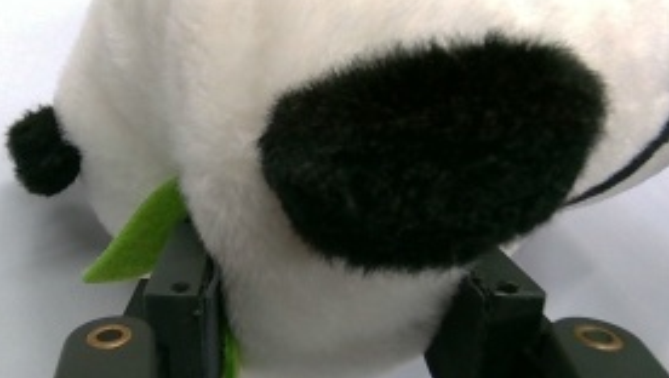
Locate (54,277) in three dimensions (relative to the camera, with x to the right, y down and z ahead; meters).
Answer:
(-0.075, 0.024, 0.132)

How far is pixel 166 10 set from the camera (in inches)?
3.09

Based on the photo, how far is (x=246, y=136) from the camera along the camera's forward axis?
0.08 meters

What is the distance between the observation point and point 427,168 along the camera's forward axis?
63 millimetres

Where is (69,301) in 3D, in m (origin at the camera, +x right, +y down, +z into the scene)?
(-0.070, 0.030, 0.130)

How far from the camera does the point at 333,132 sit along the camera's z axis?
6.5 centimetres

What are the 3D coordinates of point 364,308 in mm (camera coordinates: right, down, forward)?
(5, 19, 85)

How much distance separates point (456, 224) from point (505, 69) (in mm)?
19

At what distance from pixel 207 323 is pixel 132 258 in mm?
41

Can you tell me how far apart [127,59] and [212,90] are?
0.078ft

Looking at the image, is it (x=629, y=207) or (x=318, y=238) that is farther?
(x=629, y=207)

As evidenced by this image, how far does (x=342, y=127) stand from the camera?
0.07 metres

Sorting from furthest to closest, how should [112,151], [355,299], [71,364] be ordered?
[112,151]
[355,299]
[71,364]

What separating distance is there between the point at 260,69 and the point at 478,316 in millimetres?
48

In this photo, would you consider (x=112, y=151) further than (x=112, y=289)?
No

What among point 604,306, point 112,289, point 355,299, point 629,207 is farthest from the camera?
point 629,207

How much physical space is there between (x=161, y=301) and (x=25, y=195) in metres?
0.10

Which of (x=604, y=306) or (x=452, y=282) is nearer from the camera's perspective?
(x=452, y=282)

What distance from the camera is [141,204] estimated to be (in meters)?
0.10

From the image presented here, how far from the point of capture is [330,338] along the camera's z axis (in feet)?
0.29

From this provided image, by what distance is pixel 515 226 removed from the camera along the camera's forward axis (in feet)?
0.21

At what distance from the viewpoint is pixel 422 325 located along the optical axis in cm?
9.0

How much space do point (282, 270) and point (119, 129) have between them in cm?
4.6
